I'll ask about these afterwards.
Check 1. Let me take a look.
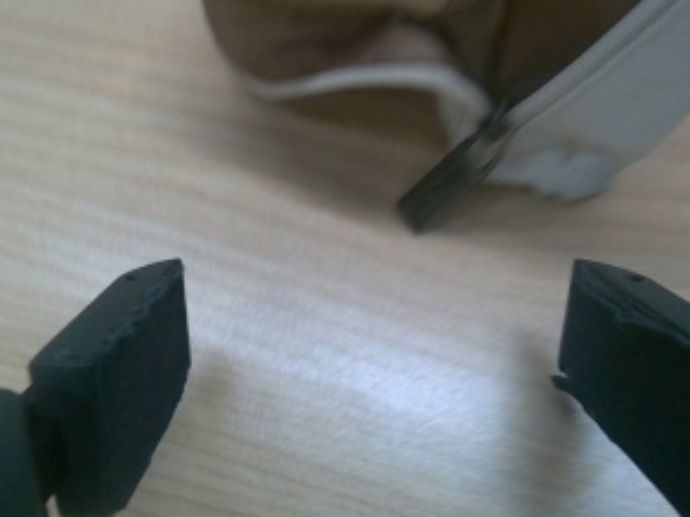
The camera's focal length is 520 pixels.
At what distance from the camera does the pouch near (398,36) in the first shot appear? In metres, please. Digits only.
0.100

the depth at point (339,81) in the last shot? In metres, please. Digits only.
0.108

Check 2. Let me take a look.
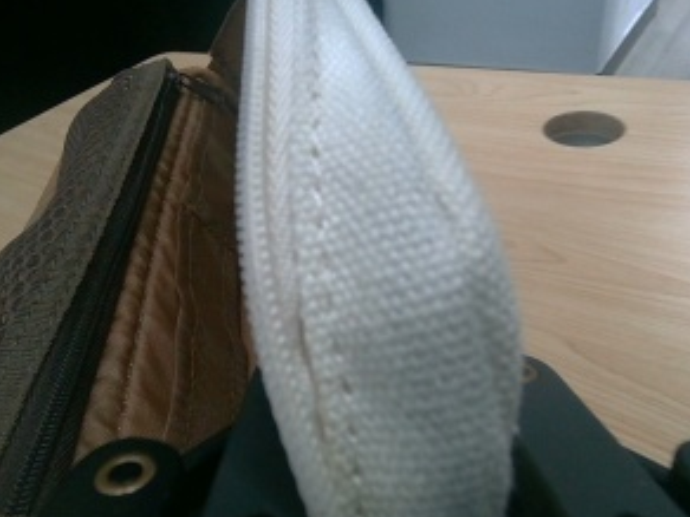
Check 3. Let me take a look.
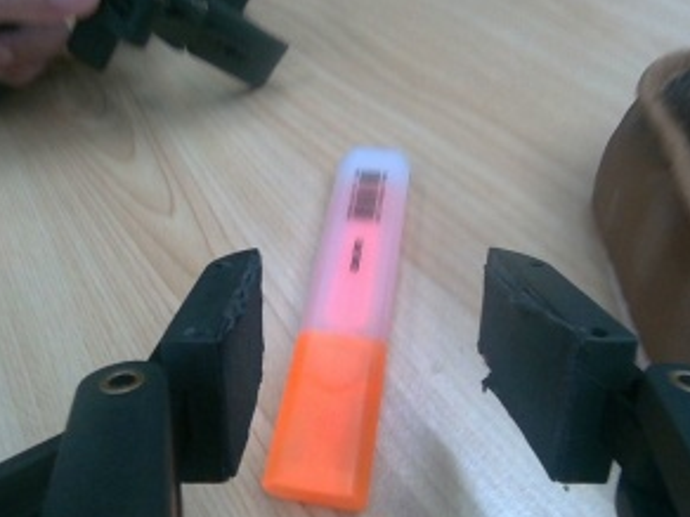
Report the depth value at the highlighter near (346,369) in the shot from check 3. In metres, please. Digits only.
0.132

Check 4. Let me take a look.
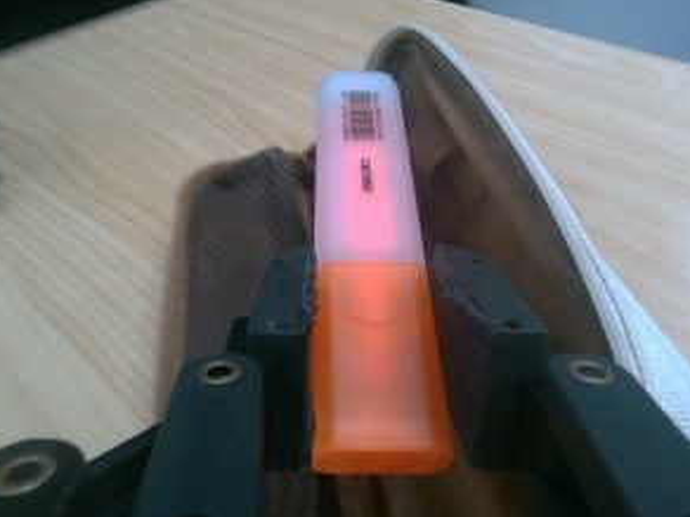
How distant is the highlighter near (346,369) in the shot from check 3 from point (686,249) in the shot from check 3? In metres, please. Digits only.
0.090

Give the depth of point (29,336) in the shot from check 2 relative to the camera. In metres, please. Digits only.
0.091

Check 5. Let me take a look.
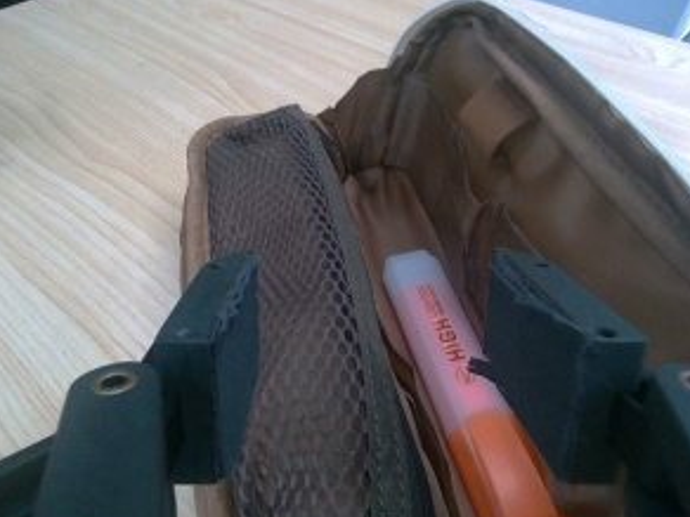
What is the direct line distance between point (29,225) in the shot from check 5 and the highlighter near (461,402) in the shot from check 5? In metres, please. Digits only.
0.226

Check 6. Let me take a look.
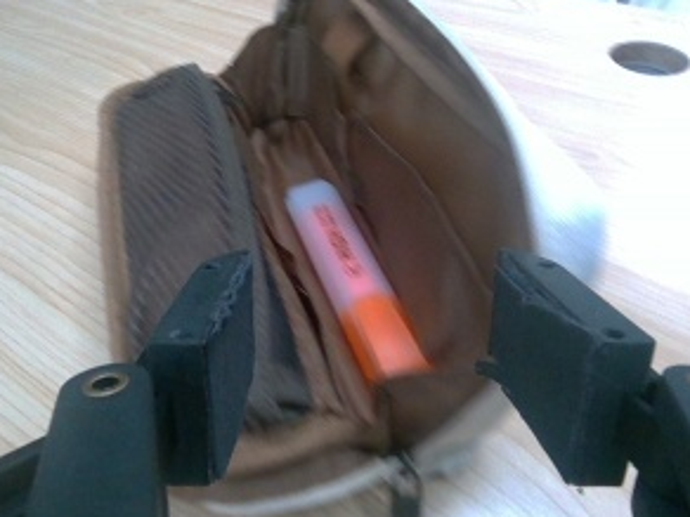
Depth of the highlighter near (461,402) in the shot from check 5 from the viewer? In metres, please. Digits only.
0.176

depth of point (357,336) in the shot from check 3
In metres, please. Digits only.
0.137

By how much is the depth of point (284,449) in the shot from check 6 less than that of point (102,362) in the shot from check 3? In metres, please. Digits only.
0.024

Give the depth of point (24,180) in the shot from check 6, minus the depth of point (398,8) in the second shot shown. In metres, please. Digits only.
-1.504

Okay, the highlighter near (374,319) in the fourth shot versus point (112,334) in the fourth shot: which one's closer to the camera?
highlighter near (374,319) in the fourth shot

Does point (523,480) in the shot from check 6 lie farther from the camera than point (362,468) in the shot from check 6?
Yes

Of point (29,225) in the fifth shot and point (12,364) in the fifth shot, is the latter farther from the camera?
No

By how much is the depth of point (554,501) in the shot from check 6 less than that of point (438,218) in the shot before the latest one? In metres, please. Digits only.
0.065

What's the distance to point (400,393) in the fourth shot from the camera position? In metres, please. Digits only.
0.086

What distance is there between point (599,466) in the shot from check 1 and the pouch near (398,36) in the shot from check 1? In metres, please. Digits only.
0.093

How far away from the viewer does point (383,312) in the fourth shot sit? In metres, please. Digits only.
0.094

